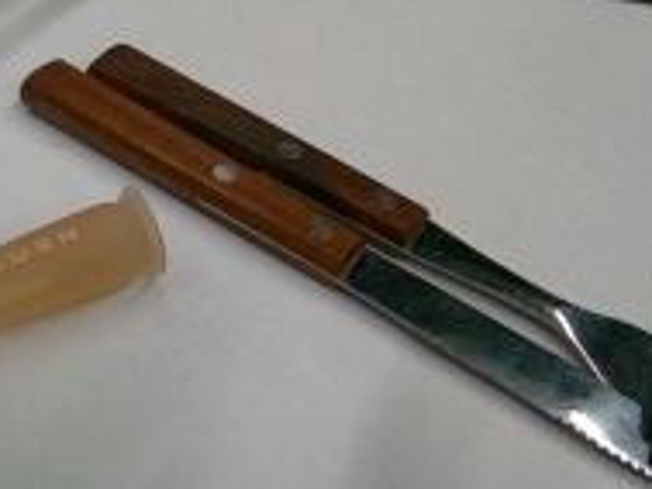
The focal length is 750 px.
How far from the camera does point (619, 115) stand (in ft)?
0.792

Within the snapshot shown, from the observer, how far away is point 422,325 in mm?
169

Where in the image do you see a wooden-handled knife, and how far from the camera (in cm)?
(208, 170), 18.0 cm

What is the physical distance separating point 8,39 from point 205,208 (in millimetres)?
89

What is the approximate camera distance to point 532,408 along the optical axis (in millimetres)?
166

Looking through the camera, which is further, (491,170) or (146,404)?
(491,170)

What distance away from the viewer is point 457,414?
0.531ft

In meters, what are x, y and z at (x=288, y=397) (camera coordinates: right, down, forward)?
(-0.008, 0.032, 0.156)

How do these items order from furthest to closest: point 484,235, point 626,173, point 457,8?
1. point 457,8
2. point 626,173
3. point 484,235

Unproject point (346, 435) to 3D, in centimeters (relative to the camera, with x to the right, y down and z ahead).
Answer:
(0.4, 3.9, 15.3)

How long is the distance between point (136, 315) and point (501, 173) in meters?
0.110

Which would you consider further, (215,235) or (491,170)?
(491,170)

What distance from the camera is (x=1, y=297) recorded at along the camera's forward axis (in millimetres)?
144

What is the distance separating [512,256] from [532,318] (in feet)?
0.069

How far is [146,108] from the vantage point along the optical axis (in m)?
0.195

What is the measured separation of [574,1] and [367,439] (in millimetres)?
196

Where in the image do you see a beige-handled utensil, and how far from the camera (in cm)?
[32, 273], 14.7 cm

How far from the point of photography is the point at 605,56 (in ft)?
0.859

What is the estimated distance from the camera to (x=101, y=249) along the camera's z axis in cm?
15.3
